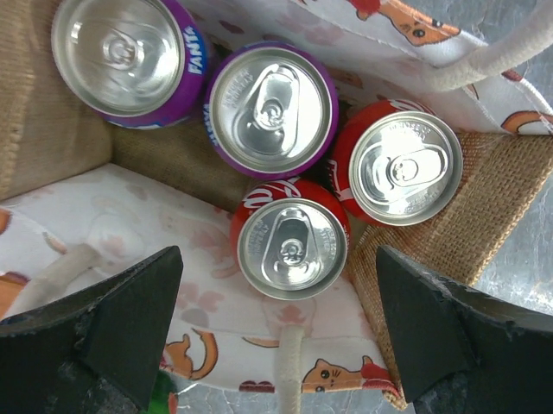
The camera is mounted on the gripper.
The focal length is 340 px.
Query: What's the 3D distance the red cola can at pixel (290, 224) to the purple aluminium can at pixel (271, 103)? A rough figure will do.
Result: 6 cm
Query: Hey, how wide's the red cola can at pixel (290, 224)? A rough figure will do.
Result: 6 cm
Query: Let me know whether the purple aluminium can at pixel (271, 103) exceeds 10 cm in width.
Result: No
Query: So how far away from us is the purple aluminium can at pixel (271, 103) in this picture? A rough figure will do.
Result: 15 cm
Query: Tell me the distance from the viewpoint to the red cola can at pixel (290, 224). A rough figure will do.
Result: 16 cm
